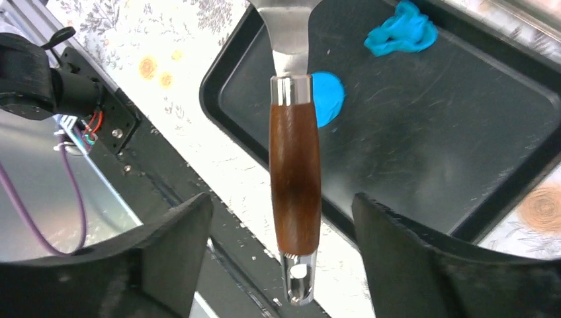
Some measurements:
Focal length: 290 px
How far would I have to move to get from the brown wooden handle at pixel (295, 167) to the ragged blue dough scrap at pixel (326, 82) in a straight line? 21.9 cm.
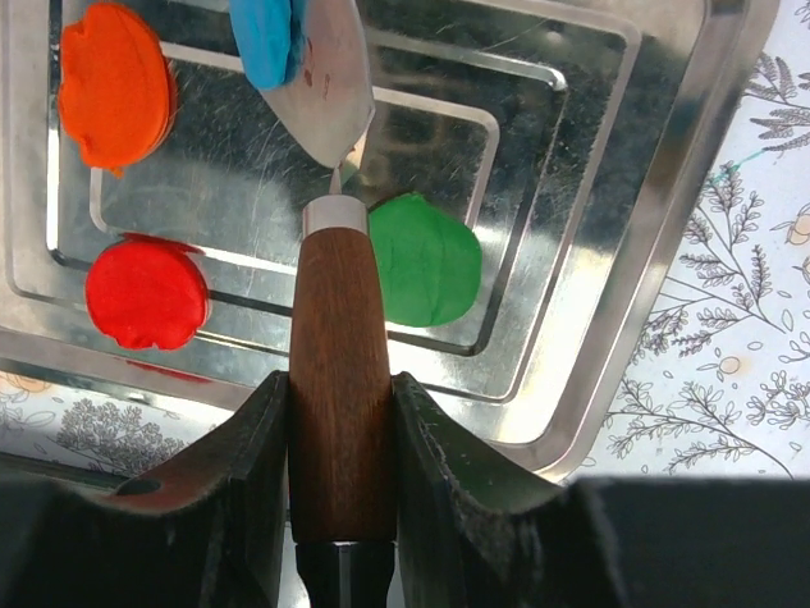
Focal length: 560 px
How far would I have to move to get from the handle at pixel (341, 438) to the blade at pixel (321, 105) in a straight line? 13.6 cm.
